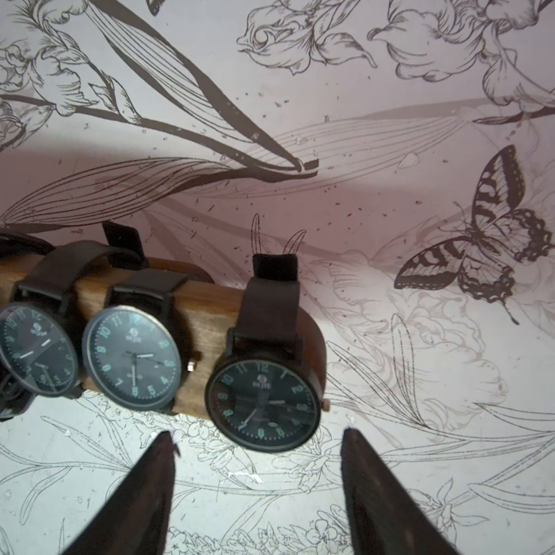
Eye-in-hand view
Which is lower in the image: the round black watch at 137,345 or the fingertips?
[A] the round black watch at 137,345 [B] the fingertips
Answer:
B
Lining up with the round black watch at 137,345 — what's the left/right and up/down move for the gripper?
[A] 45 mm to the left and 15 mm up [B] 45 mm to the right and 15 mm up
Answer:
A
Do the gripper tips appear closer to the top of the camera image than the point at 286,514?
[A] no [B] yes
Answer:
B
